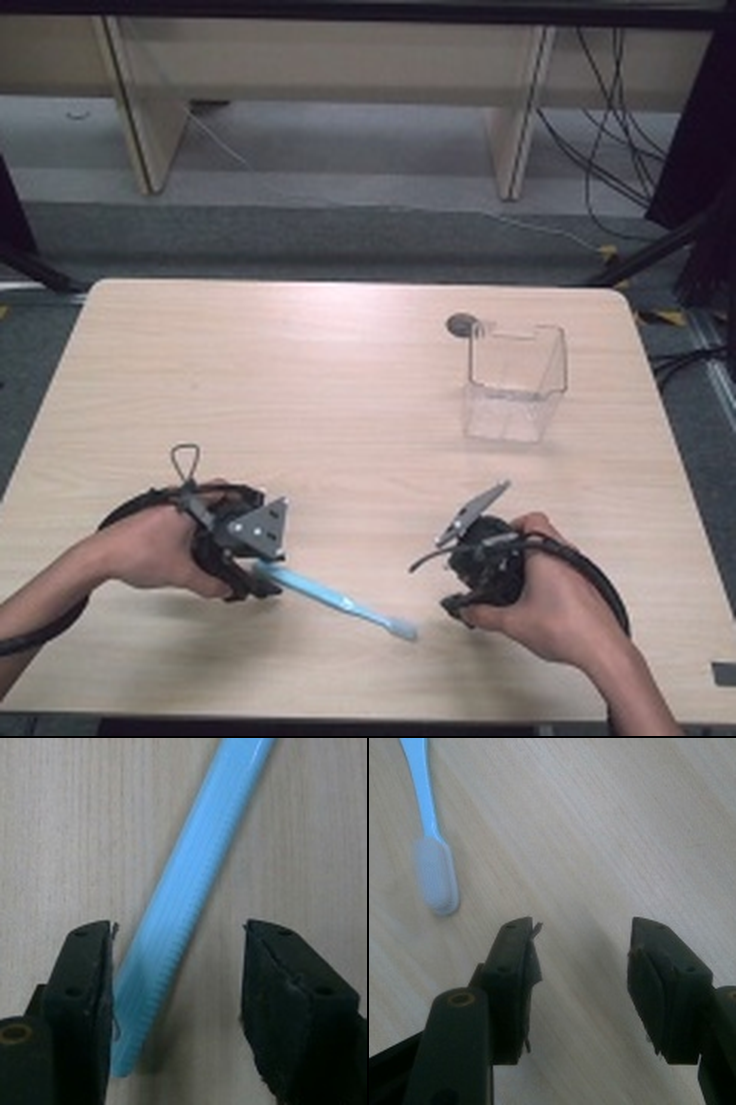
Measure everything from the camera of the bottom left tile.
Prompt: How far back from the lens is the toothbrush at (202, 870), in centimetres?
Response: 11.9

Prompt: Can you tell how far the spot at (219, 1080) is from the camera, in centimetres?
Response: 11.6

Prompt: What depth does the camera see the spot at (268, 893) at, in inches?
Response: 4.9

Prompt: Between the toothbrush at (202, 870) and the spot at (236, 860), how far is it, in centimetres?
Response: 1.2

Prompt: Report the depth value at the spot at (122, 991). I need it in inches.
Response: 4.5

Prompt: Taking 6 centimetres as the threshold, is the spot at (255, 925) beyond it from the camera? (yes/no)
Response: Yes.

